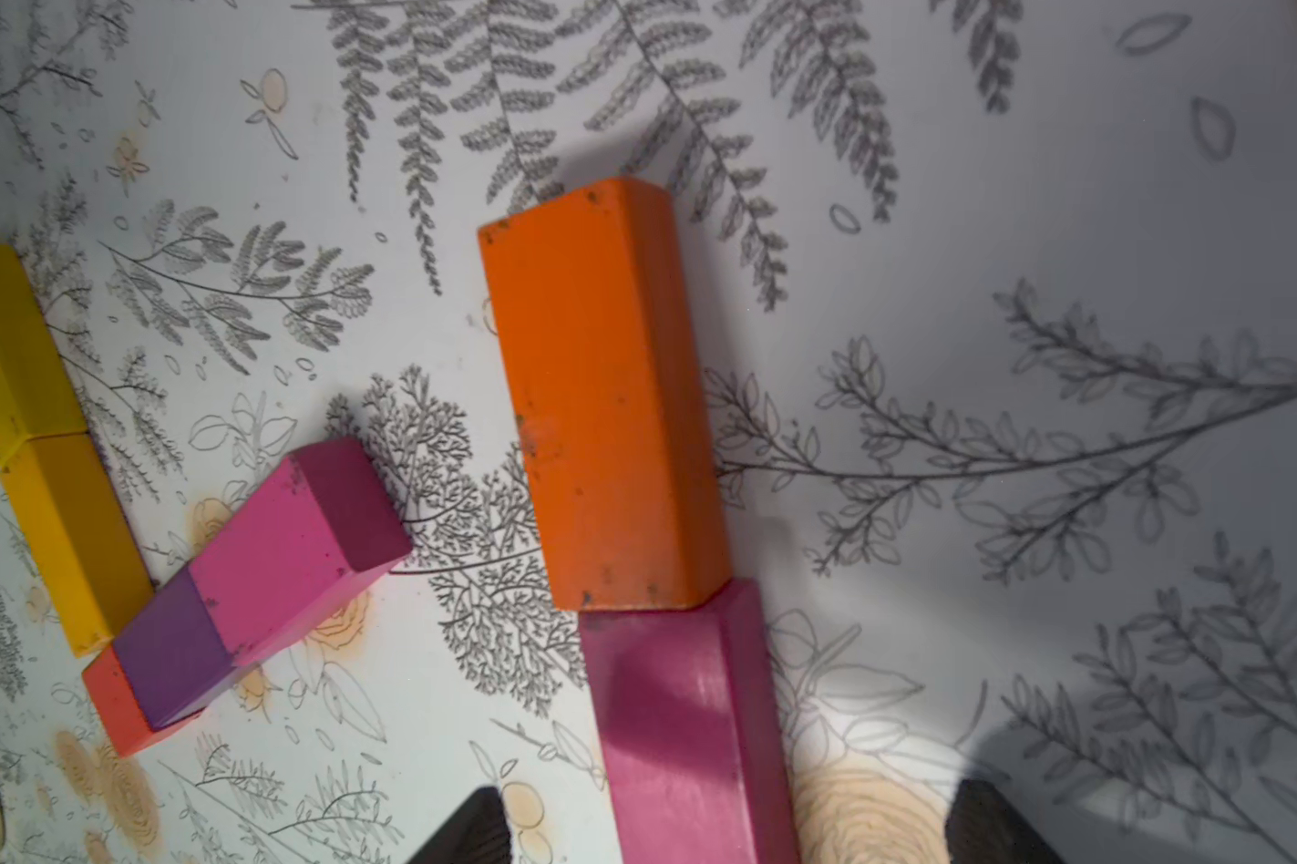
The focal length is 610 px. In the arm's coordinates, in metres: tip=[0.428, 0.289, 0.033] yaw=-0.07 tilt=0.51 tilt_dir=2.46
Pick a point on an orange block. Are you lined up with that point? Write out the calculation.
Orange block: pixel (609, 395)
Going straight down, the gripper lands at: (729, 818)
Error right in the image ≈ -0.018 m
Error up in the image ≈ 0.061 m
Image right, in the arm's axes = (cos(yaw), sin(yaw)) = (cos(-0.07), sin(-0.07)) = (0.998, -0.070)
Image up, in the arm's axes = (-sin(yaw), cos(yaw)) = (0.070, 0.998)
Move = error right × image right + error up × image up = -0.018 × (0.998, -0.070) + 0.061 × (0.070, 0.998) = (-0.014, 0.062) m
Goal = tip + move = (0.428, 0.289) + (-0.014, 0.062) = (0.414, 0.351) m
Distance to move = √((-0.014)² + 0.062²) = 0.064 m
Lined up (within 0.02 m)? 0.064 ≥ 0.02, so no
